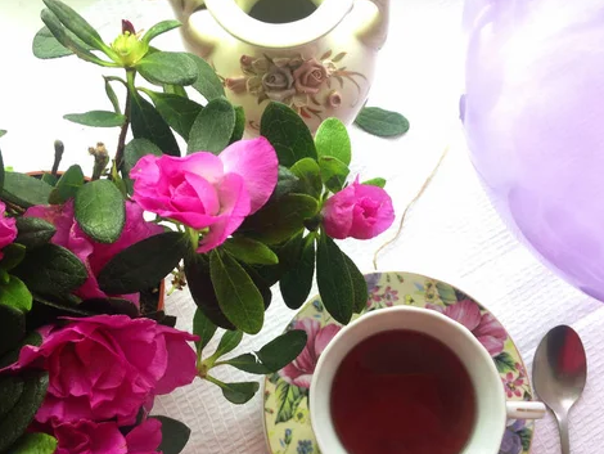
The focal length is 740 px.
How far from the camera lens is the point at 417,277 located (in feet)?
2.03

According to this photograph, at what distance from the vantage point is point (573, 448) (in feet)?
1.98

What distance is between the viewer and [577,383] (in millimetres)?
604

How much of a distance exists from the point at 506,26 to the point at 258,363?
29 centimetres

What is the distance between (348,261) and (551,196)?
17 centimetres

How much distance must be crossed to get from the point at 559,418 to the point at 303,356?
8.5 inches

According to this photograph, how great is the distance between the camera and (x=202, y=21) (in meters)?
0.56

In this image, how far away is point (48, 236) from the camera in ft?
1.05

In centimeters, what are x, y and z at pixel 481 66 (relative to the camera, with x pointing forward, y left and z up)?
(53, -13, 12)

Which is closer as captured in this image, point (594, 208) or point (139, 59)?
point (139, 59)

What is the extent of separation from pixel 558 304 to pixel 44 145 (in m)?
0.47

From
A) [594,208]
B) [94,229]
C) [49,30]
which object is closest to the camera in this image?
[94,229]

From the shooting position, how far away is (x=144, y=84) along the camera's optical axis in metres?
0.70

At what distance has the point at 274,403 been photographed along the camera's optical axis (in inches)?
23.2

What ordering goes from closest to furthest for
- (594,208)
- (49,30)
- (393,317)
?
(49,30) < (594,208) < (393,317)

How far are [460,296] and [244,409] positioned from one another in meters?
0.20

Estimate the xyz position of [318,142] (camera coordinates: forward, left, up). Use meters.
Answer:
(0.40, -0.01, 0.05)

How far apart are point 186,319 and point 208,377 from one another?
175 mm

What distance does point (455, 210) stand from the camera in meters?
0.66

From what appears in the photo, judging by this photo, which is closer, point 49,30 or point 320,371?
point 49,30

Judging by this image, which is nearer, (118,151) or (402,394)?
(118,151)

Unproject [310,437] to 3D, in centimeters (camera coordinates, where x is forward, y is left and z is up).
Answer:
(59, -1, -17)

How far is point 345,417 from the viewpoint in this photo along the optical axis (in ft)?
1.94
